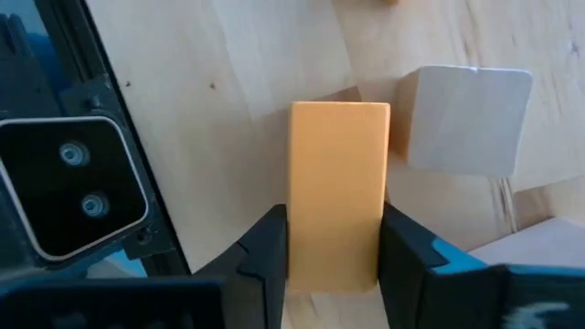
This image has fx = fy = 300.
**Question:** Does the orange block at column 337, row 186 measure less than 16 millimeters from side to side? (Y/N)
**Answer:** N

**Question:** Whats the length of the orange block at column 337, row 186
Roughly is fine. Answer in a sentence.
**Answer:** The length of the orange block at column 337, row 186 is about 58 millimeters.

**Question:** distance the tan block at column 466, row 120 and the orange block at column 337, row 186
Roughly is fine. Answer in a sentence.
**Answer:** distance from the tan block at column 466, row 120 to the orange block at column 337, row 186 is roughly 40 millimeters

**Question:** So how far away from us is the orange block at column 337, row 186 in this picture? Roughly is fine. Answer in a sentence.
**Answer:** The orange block at column 337, row 186 lies at roughly 88 millimeters from the camera.

